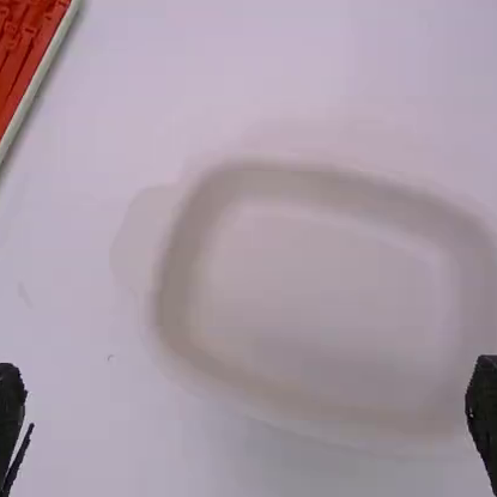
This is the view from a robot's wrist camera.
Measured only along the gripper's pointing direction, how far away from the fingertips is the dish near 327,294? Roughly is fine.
About 16 cm.

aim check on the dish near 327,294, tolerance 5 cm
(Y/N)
N.

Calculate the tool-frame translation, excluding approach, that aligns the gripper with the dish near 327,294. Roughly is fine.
5 cm right; 9 cm down.

